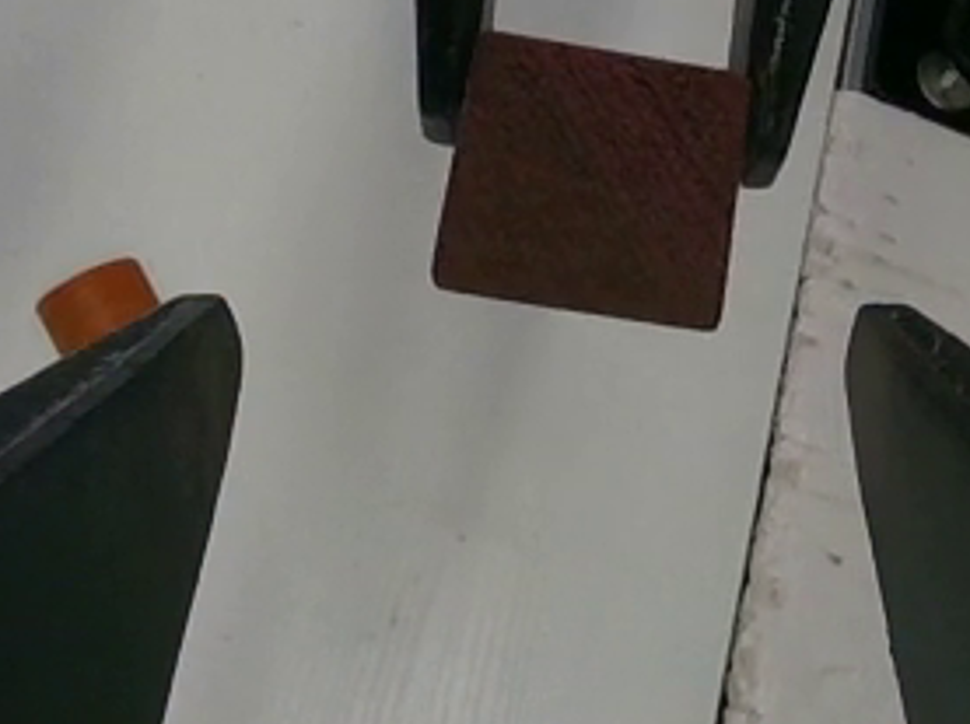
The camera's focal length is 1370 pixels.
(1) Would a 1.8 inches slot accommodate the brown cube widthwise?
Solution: yes
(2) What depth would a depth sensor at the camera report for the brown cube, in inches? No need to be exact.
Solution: 6 inches
